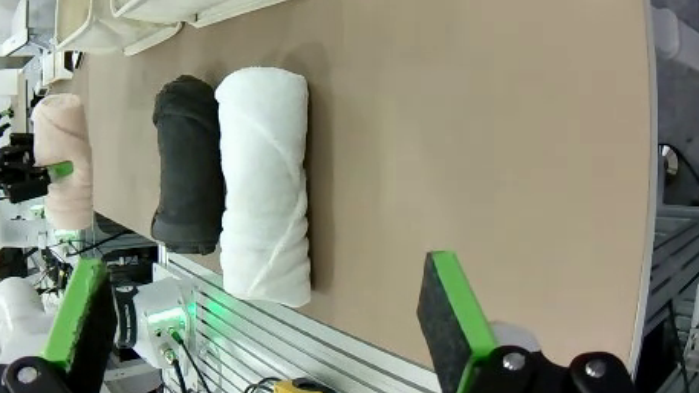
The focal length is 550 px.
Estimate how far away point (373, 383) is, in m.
0.645
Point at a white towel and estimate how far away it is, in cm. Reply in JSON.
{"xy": [265, 263], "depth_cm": 46.6}
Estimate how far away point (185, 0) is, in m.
0.565
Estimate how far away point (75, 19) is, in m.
0.946
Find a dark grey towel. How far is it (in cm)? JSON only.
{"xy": [187, 222], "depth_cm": 62.7}
